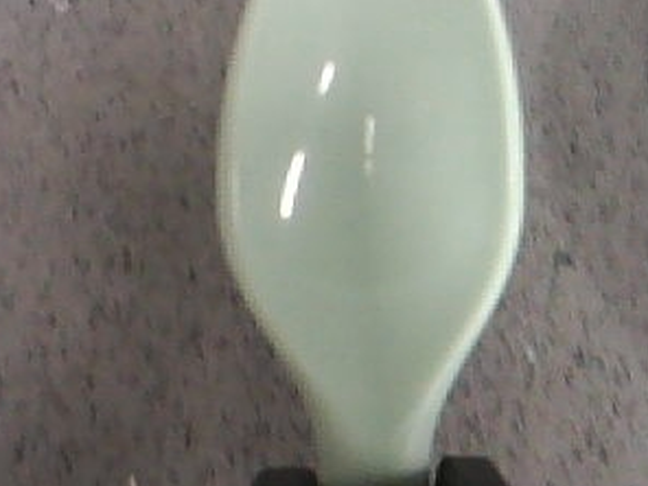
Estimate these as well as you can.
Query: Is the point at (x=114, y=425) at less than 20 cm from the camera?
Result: No
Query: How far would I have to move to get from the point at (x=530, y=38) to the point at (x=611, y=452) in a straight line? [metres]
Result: 0.119 m
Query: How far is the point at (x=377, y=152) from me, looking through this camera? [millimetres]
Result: 120 mm
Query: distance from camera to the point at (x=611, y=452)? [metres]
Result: 0.259 m
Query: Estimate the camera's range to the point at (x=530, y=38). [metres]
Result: 0.306 m
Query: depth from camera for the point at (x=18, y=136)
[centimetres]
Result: 28.6 cm
